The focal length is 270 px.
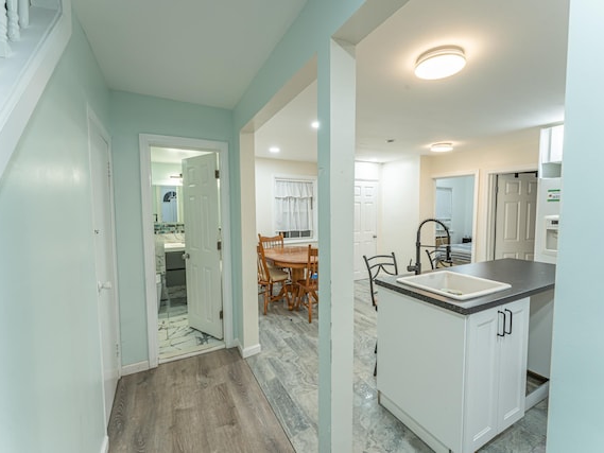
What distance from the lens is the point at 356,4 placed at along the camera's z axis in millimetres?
1012

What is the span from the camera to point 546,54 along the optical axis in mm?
1752

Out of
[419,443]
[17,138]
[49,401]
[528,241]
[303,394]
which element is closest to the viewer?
[17,138]

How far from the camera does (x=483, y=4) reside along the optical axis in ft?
4.42

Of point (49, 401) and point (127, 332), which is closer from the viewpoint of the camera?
point (49, 401)

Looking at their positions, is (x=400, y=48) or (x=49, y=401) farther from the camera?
(x=400, y=48)

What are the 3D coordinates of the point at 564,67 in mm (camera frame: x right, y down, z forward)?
(1908, -1158, 1910)

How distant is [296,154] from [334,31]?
3593mm

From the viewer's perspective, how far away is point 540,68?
1.92 m

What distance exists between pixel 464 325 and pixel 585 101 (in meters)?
1.25

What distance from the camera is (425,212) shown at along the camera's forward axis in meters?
5.05

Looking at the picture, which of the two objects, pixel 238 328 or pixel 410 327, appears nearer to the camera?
pixel 410 327

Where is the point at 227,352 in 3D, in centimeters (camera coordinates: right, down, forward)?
(-75, 128, 275)

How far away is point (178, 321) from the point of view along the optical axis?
351 cm

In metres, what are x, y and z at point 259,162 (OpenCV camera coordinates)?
(-0.76, -1.15, 4.89)

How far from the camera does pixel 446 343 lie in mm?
1483

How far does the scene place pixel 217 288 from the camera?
9.40ft

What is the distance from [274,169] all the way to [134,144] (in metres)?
2.85

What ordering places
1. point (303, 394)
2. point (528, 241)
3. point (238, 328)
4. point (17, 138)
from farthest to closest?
1. point (528, 241)
2. point (238, 328)
3. point (303, 394)
4. point (17, 138)

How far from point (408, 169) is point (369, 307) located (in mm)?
2810

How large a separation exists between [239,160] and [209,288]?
140 centimetres

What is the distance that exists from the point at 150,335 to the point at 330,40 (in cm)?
268

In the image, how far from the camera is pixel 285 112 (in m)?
2.80
